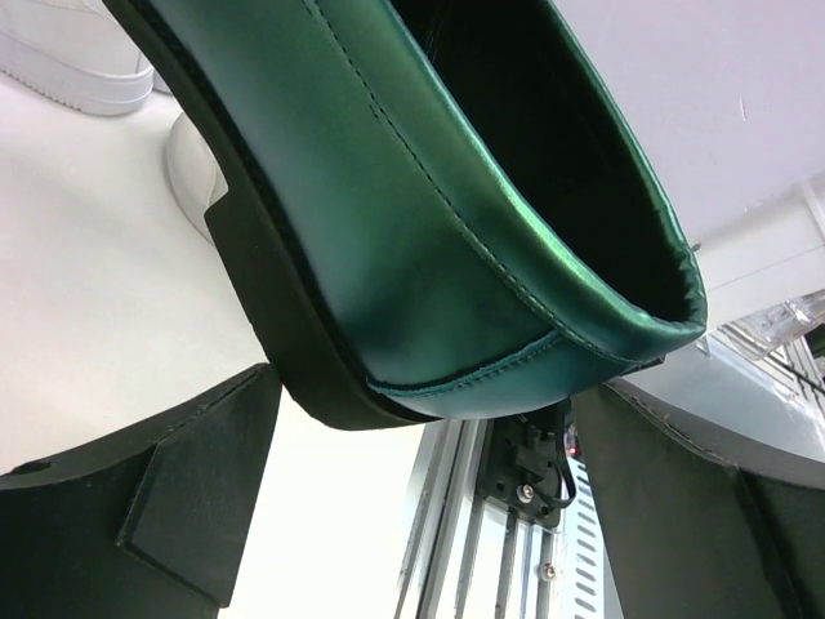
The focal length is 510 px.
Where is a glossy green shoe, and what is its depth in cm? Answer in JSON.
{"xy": [447, 237], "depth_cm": 9.6}
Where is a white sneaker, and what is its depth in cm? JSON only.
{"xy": [65, 48], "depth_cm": 34.9}
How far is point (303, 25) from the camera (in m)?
0.092
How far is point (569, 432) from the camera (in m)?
0.424
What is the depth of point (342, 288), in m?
0.117
